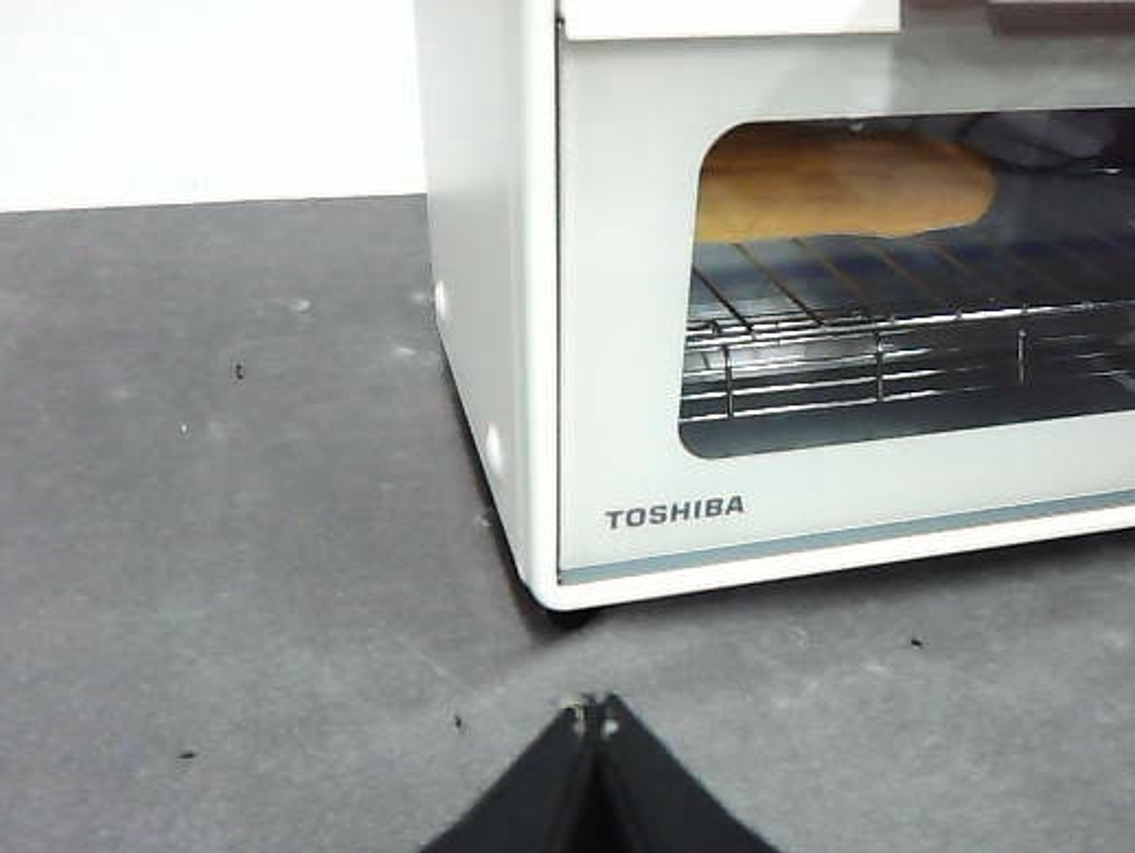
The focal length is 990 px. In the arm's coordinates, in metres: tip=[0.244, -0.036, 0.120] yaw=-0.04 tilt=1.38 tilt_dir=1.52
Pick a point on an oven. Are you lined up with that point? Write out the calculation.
Oven: pixel (752, 470)
Spot straight below the gripper: below the image
Gap right in the image ≈ 0.044 m
Gap up in the image ≈ 0.154 m
Image right, in the arm's axes = (cos(yaw), sin(yaw)) = (cos(-0.04), sin(-0.04)) = (0.999, -0.040)
Image up, in the arm's axes = (-sin(yaw), cos(yaw)) = (0.040, 0.999)
Move = gap right × image right + gap up × image up = 0.044 × (0.999, -0.040) + 0.154 × (0.040, 0.999) = (0.050, 0.152) m
Goal = tip + move = (0.244, -0.036) + (0.050, 0.152) = (0.294, 0.116) m
Distance to move = √(0.050² + 0.152²) = 0.160 m
Lined up (within 0.02 m)? 0.160 ≥ 0.02, so no
